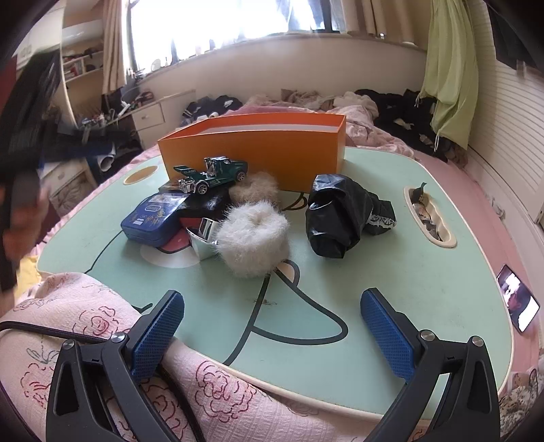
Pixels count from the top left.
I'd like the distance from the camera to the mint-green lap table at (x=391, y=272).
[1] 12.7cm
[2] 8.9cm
[1]

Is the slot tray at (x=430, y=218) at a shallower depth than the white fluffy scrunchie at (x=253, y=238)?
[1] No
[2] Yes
[1]

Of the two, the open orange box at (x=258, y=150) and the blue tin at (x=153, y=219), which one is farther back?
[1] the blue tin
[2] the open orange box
[2]

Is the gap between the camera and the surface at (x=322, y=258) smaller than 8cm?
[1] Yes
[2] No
[2]

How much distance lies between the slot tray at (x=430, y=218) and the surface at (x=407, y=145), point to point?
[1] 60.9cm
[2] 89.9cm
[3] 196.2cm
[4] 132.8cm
[2]

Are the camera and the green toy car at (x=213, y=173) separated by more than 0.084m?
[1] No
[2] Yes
[2]

